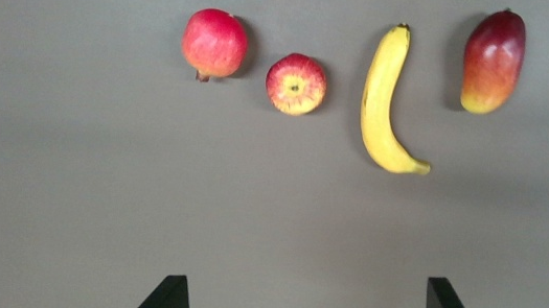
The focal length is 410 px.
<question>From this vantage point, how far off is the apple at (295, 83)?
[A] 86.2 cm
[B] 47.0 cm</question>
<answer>[B]</answer>
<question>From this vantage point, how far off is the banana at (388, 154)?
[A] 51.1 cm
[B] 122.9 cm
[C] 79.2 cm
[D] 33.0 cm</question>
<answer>[A]</answer>
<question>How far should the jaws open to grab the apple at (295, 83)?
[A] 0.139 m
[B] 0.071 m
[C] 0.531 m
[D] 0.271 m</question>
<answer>[B]</answer>
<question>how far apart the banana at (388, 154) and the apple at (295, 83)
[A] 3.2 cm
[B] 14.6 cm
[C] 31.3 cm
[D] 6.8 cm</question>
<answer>[B]</answer>
